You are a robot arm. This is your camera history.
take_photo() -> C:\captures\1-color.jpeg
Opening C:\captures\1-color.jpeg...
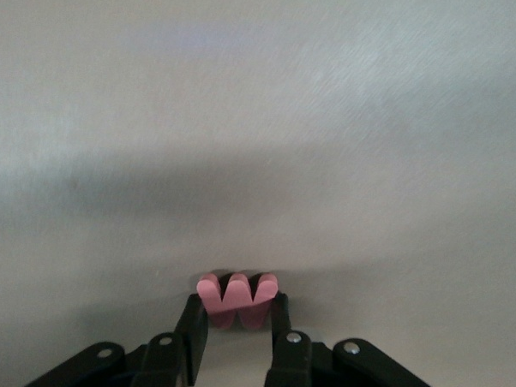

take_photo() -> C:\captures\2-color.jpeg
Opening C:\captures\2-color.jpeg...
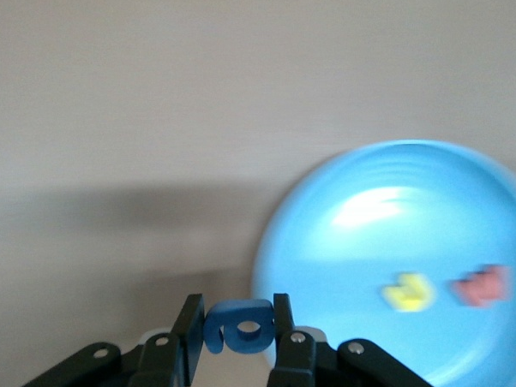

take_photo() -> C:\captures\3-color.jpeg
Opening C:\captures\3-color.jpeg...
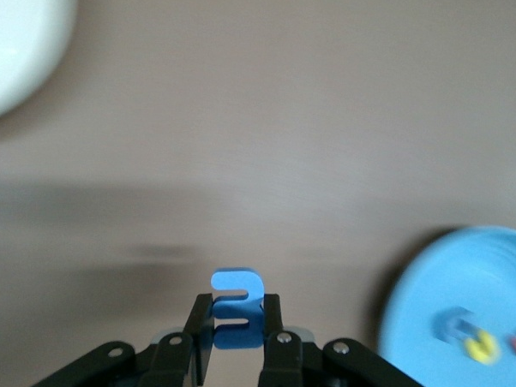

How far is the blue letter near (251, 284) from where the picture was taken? 142 millimetres
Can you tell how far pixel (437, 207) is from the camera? 293 millimetres
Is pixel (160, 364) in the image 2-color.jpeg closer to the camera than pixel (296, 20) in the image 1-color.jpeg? yes
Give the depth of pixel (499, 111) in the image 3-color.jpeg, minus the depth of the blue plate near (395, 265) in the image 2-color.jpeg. 77 millimetres
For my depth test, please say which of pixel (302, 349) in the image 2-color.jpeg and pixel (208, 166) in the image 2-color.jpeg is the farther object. pixel (208, 166) in the image 2-color.jpeg
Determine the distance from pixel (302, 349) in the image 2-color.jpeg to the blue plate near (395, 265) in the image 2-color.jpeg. 145 millimetres
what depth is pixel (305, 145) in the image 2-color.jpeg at 233 millimetres
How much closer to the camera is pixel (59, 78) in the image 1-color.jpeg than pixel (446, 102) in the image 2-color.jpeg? 94 millimetres
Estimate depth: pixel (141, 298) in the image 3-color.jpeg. 248 millimetres
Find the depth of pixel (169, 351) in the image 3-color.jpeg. 110 millimetres
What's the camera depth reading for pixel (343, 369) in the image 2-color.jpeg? 105 millimetres
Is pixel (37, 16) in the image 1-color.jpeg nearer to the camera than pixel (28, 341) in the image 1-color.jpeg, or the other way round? pixel (37, 16) in the image 1-color.jpeg
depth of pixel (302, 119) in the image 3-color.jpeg 273 millimetres
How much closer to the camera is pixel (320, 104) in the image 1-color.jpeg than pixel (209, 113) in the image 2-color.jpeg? 87 millimetres
